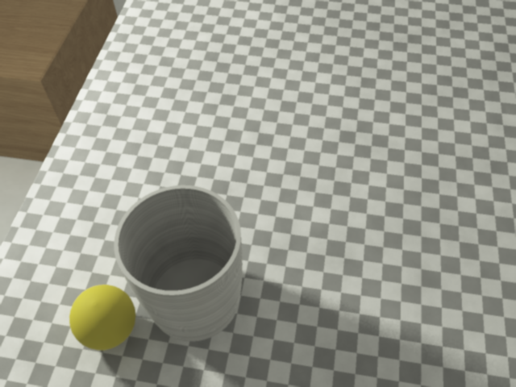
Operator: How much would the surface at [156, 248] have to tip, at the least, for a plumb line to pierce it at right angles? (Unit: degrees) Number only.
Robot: 86
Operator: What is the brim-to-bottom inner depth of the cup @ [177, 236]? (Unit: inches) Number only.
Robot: 4.4
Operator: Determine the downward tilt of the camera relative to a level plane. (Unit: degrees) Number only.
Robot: 55
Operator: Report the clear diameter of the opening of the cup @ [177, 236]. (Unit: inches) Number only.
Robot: 3.7
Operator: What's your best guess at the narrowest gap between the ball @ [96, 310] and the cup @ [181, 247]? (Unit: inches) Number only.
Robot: 0.3
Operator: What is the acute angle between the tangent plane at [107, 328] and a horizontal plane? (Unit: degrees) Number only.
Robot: 50
